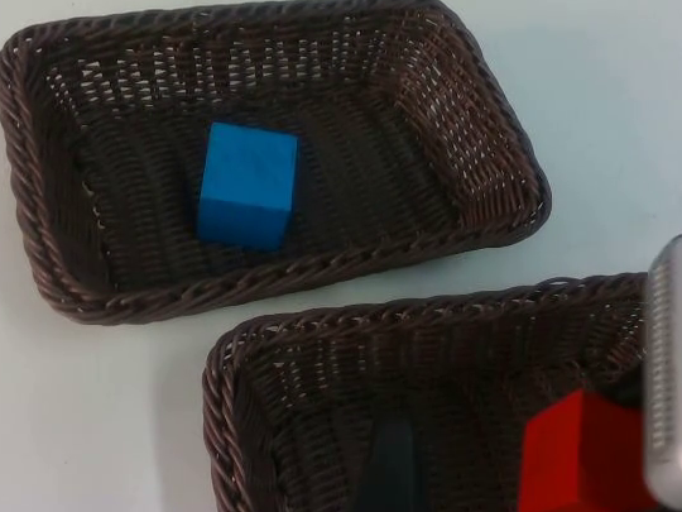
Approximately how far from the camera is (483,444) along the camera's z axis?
435mm

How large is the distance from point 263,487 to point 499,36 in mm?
415

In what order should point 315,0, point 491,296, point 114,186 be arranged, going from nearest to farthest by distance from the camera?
point 491,296, point 114,186, point 315,0

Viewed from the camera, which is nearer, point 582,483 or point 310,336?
point 582,483

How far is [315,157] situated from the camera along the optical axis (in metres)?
0.505

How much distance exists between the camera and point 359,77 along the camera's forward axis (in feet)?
1.769

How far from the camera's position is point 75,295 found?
0.362 metres

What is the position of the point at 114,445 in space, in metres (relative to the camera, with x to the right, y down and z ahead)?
(-0.117, 0.098, 0.402)

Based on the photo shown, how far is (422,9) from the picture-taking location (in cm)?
51.7

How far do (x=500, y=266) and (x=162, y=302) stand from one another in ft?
0.778

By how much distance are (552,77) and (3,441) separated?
466 millimetres

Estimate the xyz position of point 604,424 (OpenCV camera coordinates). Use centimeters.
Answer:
(11.1, 7.1, 33.0)

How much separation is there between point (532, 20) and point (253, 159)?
33.0cm

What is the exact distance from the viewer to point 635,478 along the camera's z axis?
12.70 inches

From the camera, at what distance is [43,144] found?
412mm

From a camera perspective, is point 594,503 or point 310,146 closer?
point 594,503

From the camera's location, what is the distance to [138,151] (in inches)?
18.78

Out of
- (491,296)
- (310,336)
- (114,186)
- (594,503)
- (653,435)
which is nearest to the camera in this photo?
(653,435)

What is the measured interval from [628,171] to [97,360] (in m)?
0.398

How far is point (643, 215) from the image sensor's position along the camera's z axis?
1.841 feet

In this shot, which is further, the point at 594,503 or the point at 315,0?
the point at 315,0

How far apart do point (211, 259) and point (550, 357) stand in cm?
20.7

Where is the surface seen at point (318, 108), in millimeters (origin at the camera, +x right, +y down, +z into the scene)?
(-15, -101, 527)
